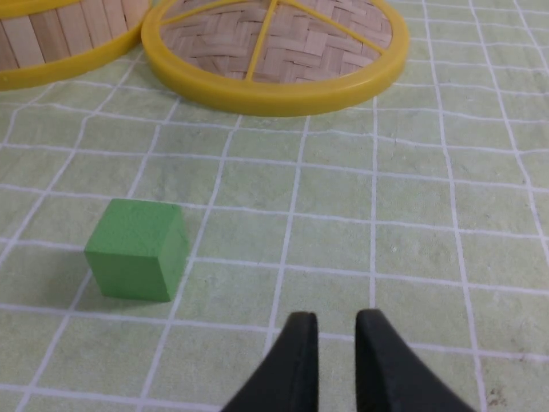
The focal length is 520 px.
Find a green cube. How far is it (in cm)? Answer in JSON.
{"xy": [137, 248], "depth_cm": 23.4}
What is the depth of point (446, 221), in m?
0.304
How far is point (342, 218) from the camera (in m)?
0.302
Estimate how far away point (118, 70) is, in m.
0.407
